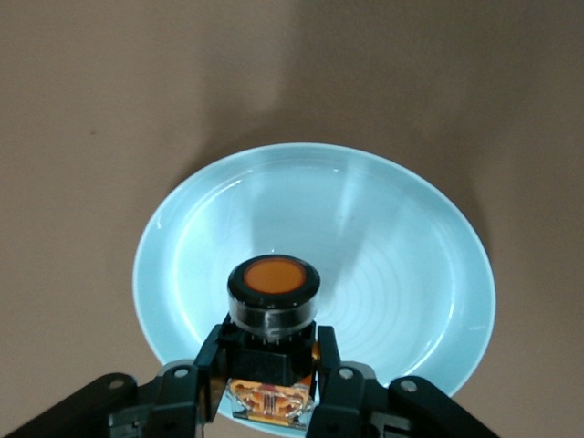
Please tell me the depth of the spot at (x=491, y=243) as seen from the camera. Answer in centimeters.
17.8cm

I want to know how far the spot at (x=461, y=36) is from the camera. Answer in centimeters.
14.3cm

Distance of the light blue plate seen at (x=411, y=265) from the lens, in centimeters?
18.1cm

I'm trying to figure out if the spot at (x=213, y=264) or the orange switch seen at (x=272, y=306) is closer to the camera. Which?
the orange switch seen at (x=272, y=306)

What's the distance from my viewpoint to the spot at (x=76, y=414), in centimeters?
9.5cm

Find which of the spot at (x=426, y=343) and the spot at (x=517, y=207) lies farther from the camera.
the spot at (x=426, y=343)

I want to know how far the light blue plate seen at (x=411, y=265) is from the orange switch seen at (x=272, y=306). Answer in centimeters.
9.0cm

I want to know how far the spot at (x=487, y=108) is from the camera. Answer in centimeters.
15.3cm

